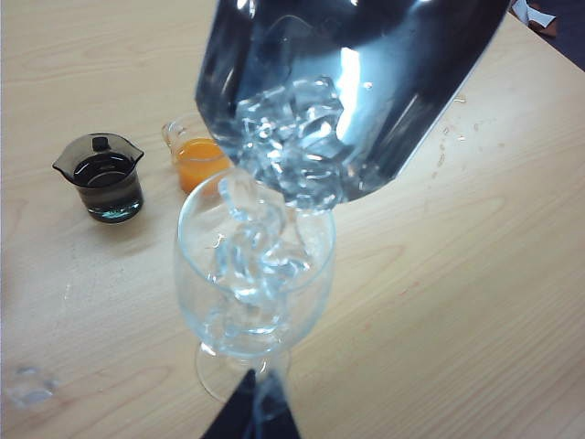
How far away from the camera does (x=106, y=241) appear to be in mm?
371

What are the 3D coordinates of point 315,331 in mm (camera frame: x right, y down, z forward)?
(13, 95, 356)

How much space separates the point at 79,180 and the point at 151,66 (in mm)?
217

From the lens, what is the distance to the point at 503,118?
1.794ft

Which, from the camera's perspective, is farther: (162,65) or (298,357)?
(162,65)

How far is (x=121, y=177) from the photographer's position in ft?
1.159

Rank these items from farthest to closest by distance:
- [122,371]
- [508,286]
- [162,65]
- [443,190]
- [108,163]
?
[162,65]
[443,190]
[508,286]
[108,163]
[122,371]

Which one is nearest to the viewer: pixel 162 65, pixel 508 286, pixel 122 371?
pixel 122 371

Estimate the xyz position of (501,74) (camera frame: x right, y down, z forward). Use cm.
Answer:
(28.9, -21.0, 60.0)

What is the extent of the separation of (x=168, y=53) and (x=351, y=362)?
0.420m

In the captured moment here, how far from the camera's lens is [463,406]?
340 millimetres

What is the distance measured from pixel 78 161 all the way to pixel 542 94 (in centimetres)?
59.3

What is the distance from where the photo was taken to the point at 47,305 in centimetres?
33.3

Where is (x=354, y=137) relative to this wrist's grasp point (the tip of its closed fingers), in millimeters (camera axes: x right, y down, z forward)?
(31, -72, 73)

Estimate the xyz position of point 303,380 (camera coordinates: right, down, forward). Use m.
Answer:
(0.002, 0.128, 0.333)

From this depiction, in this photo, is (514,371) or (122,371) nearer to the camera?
(122,371)

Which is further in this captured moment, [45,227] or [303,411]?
[45,227]

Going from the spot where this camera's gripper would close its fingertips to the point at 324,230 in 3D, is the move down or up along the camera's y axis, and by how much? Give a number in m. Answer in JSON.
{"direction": "up", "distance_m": 0.028}

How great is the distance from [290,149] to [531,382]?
32.7cm

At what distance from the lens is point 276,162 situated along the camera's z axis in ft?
0.549

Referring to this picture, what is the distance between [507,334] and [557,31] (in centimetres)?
241.5

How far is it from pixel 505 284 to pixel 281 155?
13.11 inches

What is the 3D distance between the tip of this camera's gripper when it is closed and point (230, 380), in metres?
0.248

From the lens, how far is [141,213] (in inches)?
15.39

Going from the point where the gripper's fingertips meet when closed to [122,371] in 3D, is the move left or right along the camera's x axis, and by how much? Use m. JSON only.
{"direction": "left", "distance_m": 0.126}

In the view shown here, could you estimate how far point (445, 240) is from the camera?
1.403ft

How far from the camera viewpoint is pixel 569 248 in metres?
0.447
